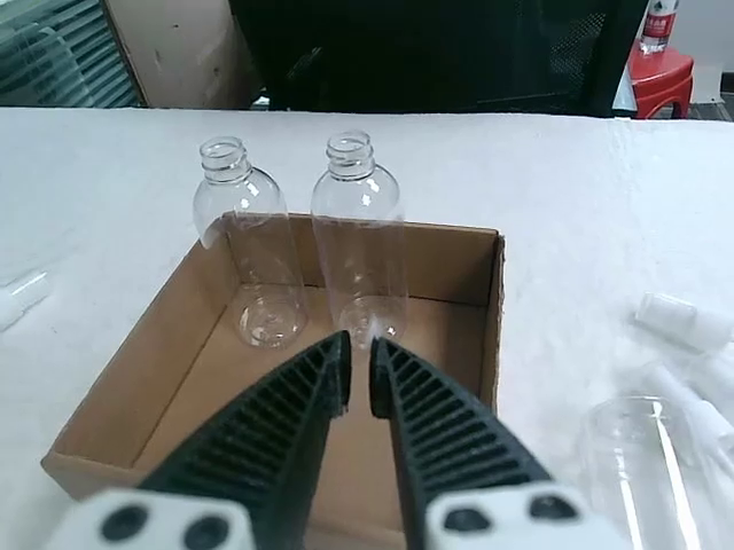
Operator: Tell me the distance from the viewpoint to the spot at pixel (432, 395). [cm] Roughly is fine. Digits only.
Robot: 11
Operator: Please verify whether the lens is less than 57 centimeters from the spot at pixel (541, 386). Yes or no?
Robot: Yes
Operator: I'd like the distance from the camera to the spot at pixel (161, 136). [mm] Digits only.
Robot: 526
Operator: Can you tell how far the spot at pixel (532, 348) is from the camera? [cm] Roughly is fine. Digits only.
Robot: 29
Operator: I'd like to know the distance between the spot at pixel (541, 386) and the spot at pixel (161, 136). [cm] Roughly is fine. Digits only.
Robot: 44
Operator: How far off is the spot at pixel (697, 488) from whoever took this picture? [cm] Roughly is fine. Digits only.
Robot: 22
